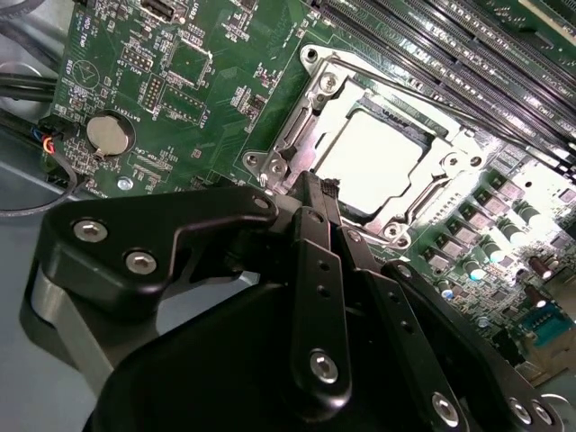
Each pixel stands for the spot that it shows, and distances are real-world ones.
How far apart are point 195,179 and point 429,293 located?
0.126 m

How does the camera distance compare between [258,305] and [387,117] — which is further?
[387,117]

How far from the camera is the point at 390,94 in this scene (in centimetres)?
15.8

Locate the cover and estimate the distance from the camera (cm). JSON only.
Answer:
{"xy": [310, 135], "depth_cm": 16.3}

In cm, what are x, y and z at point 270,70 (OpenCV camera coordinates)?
(-0.7, -6.3, 15.7)

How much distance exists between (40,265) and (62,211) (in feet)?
0.038

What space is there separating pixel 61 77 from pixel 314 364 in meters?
0.173

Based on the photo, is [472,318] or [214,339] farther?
[472,318]

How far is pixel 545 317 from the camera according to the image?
214 mm

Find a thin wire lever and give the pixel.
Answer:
[409,92]

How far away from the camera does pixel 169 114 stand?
0.555 ft

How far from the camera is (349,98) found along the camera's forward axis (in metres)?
0.154

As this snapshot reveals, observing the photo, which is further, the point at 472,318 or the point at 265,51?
the point at 472,318

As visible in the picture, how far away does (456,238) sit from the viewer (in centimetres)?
19.1

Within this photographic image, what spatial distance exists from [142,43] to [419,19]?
0.117 metres

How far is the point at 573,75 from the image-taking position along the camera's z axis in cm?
14.9

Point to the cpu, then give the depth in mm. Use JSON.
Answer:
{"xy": [373, 153], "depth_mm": 166}

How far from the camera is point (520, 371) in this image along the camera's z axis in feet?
0.691

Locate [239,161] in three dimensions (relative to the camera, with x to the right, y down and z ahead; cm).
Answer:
(-2.4, -2.6, 17.9)

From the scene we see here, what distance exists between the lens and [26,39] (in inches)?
6.69
